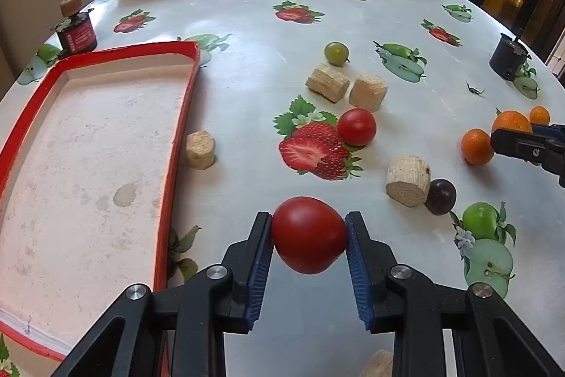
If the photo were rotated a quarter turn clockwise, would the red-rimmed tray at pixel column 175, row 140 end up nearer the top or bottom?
Top
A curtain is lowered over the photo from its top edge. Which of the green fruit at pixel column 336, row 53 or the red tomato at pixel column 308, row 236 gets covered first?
The green fruit
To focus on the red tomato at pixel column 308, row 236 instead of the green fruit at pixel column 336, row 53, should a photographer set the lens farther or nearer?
Nearer
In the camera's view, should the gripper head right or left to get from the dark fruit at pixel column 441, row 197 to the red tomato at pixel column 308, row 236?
Left
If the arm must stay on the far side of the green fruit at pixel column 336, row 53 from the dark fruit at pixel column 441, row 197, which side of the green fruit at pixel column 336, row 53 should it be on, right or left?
Left
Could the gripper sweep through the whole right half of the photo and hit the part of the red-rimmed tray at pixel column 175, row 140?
No
